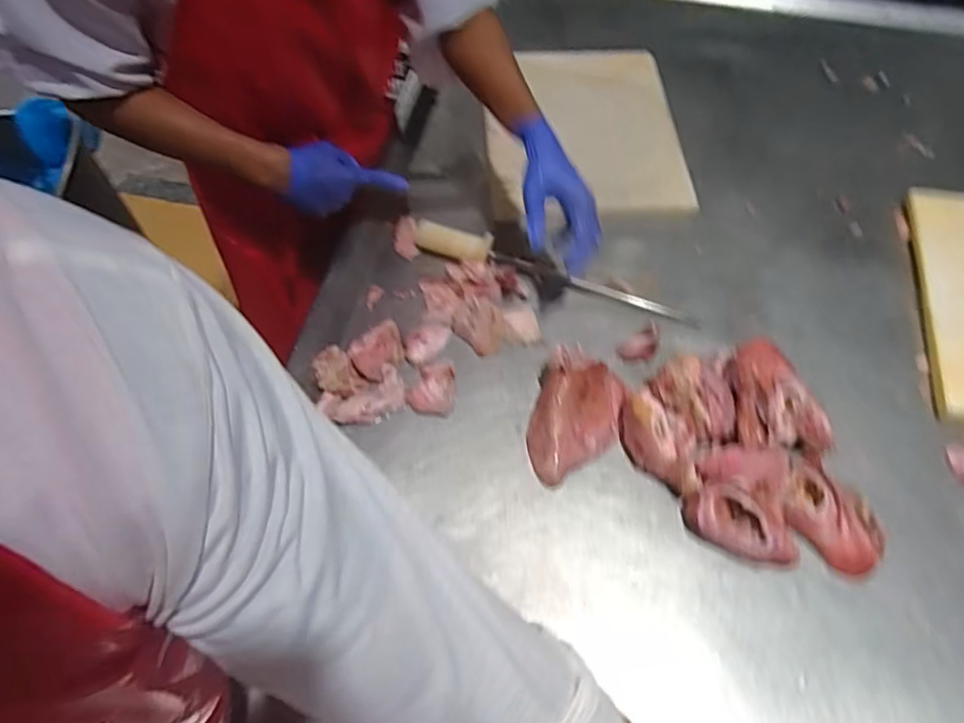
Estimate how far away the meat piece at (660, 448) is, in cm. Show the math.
Opposite edges: (621, 409), (700, 481)
Actual size ≈ 12.2 cm
Apparent size = √((700 - 621)² + (481 - 409)²) = 107 px
Focal length ≈ 620 px
Depth = focal length × actual size / apparent size = 620 × 12.2 / 107 = 70.7 cm
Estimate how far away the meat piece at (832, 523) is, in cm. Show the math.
Opposite edges: (789, 462), (882, 557)
Actual size ≈ 14.5 cm
Apparent size = √((882 - 789)² + (557 - 462)²) = 133 px
Depth = focal length × actual size / apparent size = 620 × 14.5 / 133 = 67.6 cm
